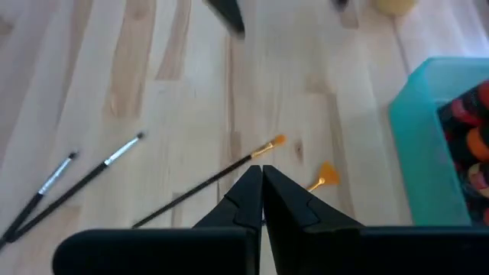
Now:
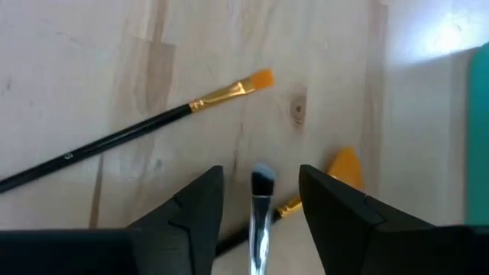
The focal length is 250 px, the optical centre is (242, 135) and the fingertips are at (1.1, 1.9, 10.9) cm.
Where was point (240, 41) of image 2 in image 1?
[266, 122]
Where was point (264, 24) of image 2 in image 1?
[276, 115]
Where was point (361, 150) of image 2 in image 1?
[334, 162]
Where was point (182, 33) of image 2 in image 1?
[242, 125]
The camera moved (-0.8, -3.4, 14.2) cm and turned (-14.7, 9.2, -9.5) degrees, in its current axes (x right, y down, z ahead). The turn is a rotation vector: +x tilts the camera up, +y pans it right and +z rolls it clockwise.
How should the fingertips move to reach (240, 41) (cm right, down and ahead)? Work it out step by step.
In image 1: (266, 122)
Lens distortion: small, but the point shifts too little to triangulate reliably
Depth ≈ 11.7 cm
Right of the camera = (x - centre x) * depth / focal length = (240 - 242) * 11.7 / 250 = -0.1 cm
Down from the camera = (y - centre y) * depth / focal length = (41 - 135) * 11.7 / 250 = -4.4 cm
Offset = (right, down, depth) - fingertips = (-0.1, -4.4, 11.7) - (1.1, 1.9, 10.9) = (-1.2, -6.3, 0.8) cm
Between the fingers? no
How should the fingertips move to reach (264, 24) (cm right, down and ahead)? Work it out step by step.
In image 1: (276, 115)
Lens distortion: small
With the camera's turn undone = (276, 115) rotated by (14.7, -9.2, 9.5) degrees = (245, 51)
Shift in y = 51 - 24 = 27 px
Pixels from centre = 51 - 135 = -84 px
Depth = (focal length * move down - pixels from centre * move ahead) / shift = (250 * (-3.4) - (-84) * 14.2) / 27 = (-850 - (-1192.8)) / 27 = 342.8 / 27 = 12.7 cm
Right of the camera = (x - centre x) * depth / focal length = (264 - 242) * 12.7 / 250 = 1.1 cm
Down from the camera = (y - centre y) * depth / focal length = (24 - 135) * 12.7 / 250 = -5.6 cm
Offset = (right, down, depth) - fingertips = (1.1, -5.6, 12.7) - (1.1, 1.9, 10.9) = (0.0, -7.5, 1.8) cm
Between the fingers? no
